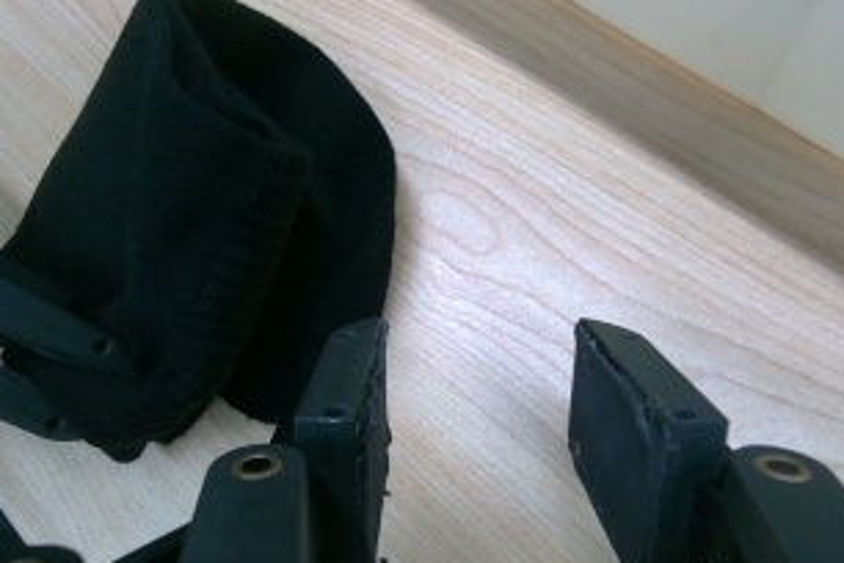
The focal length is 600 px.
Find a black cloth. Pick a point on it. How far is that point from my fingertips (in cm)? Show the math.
Where the fingertips would meet: pixel (476, 363), depth: about 11.2 cm
Black cloth: pixel (208, 222), depth: about 11.1 cm
Ahead = object depth - fingertip depth = 11.1 - 11.2 = -0.1 cm
Right of the fingertips: about -5.0 cm
Down from the fingertips: about -2.6 cm
Straight-line distance = sqrt(ahead^2 + right^2 + down^2) = sqrt((-0.1)^2 + (-5.0)^2 + (-2.6)^2) = 5.6 cm
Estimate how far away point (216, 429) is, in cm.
14.7
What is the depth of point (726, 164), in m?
0.14
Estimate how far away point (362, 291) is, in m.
0.14
